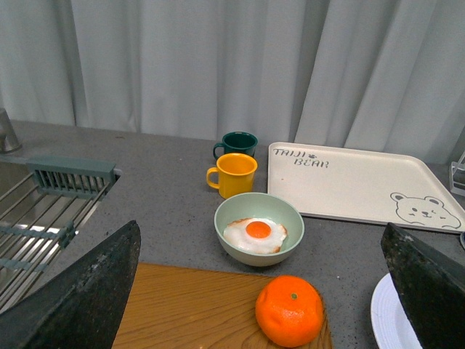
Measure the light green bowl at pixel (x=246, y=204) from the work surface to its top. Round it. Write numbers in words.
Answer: Six centimetres.
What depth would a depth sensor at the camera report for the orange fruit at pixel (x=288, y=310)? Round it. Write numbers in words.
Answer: Thirty-one centimetres.
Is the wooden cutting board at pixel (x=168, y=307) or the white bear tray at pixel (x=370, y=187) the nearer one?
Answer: The wooden cutting board.
